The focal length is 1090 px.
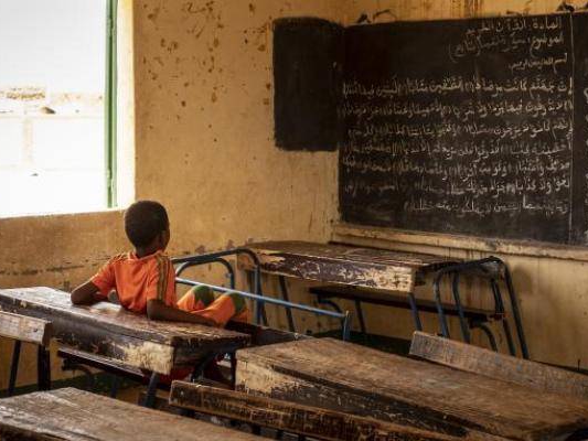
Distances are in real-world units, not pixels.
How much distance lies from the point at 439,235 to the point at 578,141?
103 cm

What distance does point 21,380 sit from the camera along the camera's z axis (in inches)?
209

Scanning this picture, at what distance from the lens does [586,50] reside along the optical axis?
19.1 feet

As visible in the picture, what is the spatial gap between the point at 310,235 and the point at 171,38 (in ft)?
5.32

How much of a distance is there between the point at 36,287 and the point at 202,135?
1.57 metres

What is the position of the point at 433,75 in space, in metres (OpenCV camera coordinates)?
(0.82, -0.85, 6.43)

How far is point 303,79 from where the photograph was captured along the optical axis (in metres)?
6.69

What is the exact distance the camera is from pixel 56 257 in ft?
17.9

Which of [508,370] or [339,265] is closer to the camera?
[508,370]

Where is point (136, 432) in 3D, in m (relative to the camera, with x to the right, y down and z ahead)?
(-0.36, 0.49, 2.51)

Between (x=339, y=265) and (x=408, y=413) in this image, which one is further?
(x=339, y=265)

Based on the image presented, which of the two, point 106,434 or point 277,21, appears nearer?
point 106,434

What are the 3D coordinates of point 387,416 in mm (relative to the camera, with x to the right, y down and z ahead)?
(267, 559, 3122)

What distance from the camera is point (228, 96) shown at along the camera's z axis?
20.7ft

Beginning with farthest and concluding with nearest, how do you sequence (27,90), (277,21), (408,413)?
(277,21) → (27,90) → (408,413)

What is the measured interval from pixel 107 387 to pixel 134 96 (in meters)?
1.52

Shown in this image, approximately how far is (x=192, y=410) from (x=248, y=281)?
349cm

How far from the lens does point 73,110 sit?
5720mm

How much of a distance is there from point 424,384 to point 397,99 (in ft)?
11.7

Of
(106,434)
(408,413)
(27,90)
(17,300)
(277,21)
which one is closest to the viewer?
(106,434)

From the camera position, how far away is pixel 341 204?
6.95m

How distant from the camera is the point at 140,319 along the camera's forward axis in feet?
13.4

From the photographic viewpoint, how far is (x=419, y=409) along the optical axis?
3021mm
